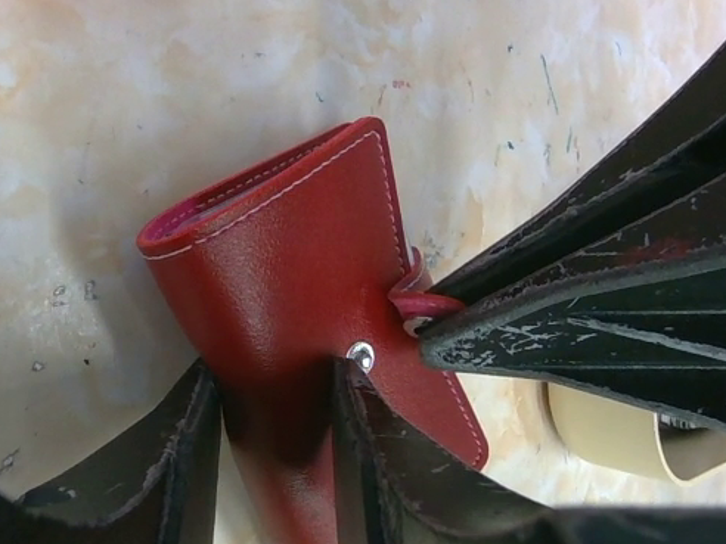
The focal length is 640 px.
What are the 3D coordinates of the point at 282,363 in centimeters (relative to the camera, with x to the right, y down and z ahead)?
(-1.7, 1.9, 13.2)

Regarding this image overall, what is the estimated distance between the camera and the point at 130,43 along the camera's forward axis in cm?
13.7

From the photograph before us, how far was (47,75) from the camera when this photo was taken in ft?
0.404

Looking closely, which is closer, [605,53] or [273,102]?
[273,102]

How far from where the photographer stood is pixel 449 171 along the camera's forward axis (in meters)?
0.220

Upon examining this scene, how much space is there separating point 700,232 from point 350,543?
0.075 m

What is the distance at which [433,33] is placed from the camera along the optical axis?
0.699 ft

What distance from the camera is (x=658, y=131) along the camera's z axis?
12.2cm

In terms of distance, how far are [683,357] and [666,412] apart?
0.013 m

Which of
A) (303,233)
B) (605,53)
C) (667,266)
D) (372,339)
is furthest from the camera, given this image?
(605,53)

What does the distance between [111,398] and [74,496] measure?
6.9cm

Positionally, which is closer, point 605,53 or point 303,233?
point 303,233

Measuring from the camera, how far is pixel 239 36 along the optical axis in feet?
0.518

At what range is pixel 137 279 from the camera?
0.138 metres

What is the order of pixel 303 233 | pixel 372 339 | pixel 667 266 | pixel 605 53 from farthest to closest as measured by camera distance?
1. pixel 605 53
2. pixel 372 339
3. pixel 303 233
4. pixel 667 266

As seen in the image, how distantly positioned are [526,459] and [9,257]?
0.678ft

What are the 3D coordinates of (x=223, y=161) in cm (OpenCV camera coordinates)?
(-3.5, -2.7, 15.4)

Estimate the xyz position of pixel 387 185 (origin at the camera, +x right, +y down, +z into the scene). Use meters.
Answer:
(0.005, -0.020, 0.151)

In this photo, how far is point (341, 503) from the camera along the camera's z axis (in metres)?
0.118

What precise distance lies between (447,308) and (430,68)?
9.8 centimetres

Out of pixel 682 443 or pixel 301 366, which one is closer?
pixel 301 366

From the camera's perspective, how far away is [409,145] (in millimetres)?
204

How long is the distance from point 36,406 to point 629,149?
0.126 metres
